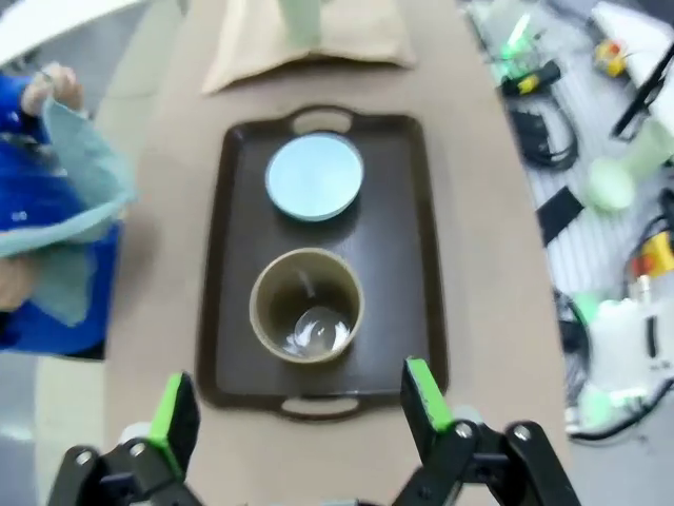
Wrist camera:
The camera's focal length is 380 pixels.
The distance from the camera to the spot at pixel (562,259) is 600 millimetres.
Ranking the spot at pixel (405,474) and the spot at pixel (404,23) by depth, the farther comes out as the spot at pixel (404,23).
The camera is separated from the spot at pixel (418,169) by 501 millimetres.
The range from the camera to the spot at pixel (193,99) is 597 millimetres.
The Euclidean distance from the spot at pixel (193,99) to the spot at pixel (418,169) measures 402 millimetres.
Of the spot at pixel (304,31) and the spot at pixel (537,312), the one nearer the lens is the spot at pixel (537,312).
